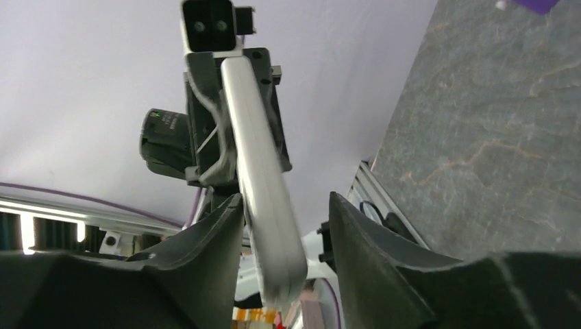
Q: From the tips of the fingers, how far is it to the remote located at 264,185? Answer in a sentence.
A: The remote located at 264,185 is located 35 millimetres from the end effector's fingertips.
